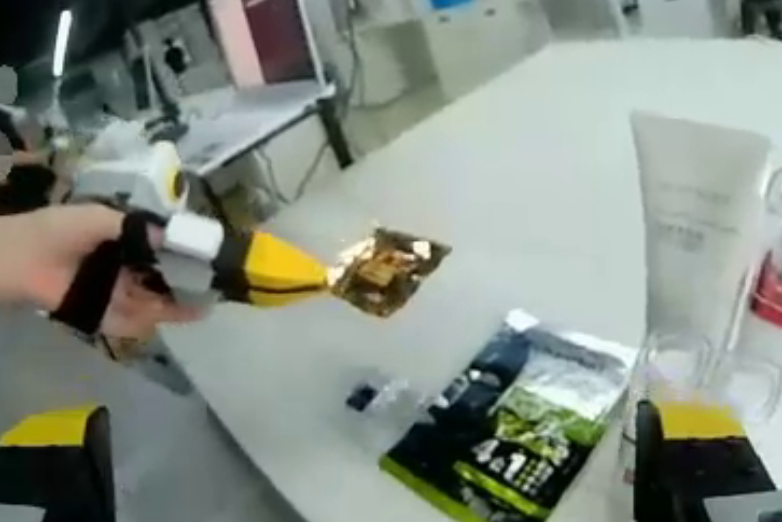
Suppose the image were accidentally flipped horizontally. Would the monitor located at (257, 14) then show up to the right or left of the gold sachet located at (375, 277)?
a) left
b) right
b
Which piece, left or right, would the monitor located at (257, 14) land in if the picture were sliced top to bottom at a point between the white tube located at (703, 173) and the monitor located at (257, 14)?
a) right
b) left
b
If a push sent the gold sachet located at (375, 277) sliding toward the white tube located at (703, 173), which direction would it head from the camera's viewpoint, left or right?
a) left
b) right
b
